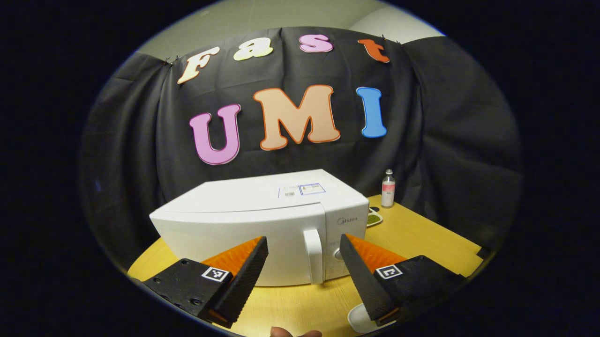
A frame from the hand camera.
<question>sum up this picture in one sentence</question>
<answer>A fisheye view of an open two-jaw gripper in front of a white microwave on a wooden table, with colorful letters on a black curtain behind.</answer>
<question>Relative to the camera, is the vertical door handle @ x=313, y=255 nearer than the pink label @ x=387, y=188?</question>
<answer>Yes.</answer>
<question>Judge whether the spot at pixel x=417, y=191 lies more than 100 centimeters away from the camera.</question>
<answer>No.</answer>
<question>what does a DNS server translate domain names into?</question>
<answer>IP addresses</answer>
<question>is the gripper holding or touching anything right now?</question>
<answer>No, the jaws are open and nothing is between them in their grip.</answer>
<question>In this image, is the spot at pixel x=393, y=189 over 30 centimeters away from the camera?</question>
<answer>Yes.</answer>
<question>Give the depth of the white microwave oven @ x=263, y=224 relative to the camera.</question>
<answer>17.4 centimeters.</answer>
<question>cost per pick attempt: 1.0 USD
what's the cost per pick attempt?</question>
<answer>Each pick attempt costs 1.0 USD.</answer>
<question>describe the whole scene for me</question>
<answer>A white appliance with a vertical handle sits on a light wooden table, with a small bottle and some other items near it. Behind it hangs a black curtain with large colorful letters on it. Two black and orange gripper jaws reach in from the bottom, and a bit of a hand shows at the lower edge.</answer>
